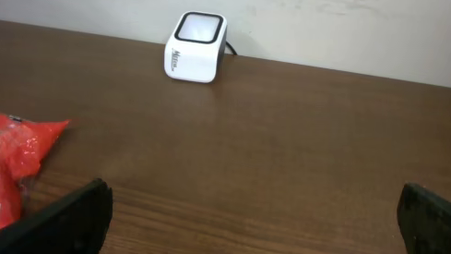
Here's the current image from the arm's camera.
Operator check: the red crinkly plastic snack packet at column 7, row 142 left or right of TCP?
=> Left.
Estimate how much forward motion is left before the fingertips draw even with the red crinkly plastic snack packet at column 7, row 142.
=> 16.1 centimeters.
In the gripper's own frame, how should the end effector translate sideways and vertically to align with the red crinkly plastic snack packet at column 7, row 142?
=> 23.5 centimeters to the left and 9.4 centimeters down.
